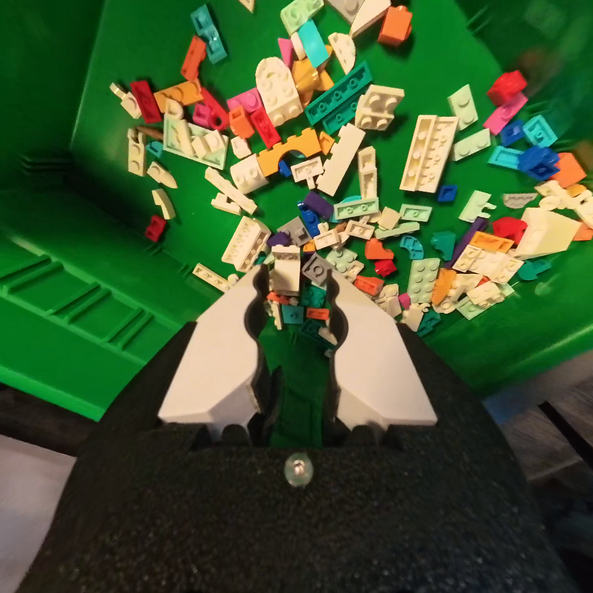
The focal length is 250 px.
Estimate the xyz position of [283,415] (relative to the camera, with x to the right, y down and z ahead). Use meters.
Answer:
(-0.008, 0.069, 0.145)

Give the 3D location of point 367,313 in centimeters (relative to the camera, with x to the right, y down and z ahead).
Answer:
(2.8, 0.7, 9.9)

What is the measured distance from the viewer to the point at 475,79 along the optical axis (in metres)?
0.11

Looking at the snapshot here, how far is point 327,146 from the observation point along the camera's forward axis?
0.13 m

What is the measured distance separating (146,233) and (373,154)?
142 mm

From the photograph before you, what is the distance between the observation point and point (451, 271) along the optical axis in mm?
157

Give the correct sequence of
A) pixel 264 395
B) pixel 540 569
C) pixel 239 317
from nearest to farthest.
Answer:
pixel 540 569, pixel 264 395, pixel 239 317

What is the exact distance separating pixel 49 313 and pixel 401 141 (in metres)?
0.18

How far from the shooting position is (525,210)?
0.14m

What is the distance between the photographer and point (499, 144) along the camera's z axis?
0.415 feet

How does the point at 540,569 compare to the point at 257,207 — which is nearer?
the point at 540,569

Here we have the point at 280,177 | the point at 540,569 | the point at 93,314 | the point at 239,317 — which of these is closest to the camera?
the point at 540,569

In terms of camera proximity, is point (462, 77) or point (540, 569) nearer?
point (540, 569)

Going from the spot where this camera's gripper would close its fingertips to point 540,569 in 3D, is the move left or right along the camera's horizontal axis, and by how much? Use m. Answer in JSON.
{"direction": "right", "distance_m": 0.040}

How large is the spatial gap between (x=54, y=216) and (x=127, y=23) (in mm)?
98

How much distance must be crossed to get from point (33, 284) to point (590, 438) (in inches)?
85.57

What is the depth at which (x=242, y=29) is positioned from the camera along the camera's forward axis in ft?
0.36

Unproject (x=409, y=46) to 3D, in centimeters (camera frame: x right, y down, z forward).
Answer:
(5.0, -11.0, 11.0)

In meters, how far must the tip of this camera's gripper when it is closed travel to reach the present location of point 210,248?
0.06

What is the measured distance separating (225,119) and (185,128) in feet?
0.07

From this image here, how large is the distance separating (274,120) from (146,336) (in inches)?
4.85

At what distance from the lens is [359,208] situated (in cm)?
13.9

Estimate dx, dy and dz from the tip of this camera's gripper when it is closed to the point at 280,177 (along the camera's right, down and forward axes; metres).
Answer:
(-0.009, -0.051, -0.013)

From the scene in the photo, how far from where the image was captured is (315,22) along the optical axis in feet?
0.35

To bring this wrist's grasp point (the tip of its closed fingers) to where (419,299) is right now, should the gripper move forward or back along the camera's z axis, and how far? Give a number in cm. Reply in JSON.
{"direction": "forward", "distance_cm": 1.9}

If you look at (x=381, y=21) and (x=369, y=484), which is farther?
(x=381, y=21)

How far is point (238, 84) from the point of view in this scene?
12.0cm
